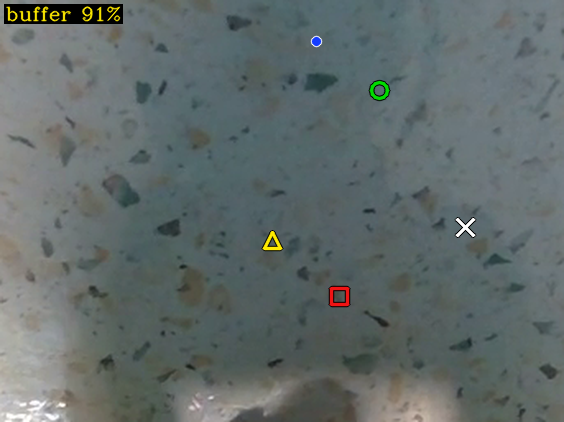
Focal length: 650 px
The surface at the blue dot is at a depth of 0.08 m.
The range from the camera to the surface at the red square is 0.09 m.
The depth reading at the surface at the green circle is 0.08 m.
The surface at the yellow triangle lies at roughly 0.08 m from the camera.
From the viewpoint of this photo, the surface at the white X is 0.08 m away.
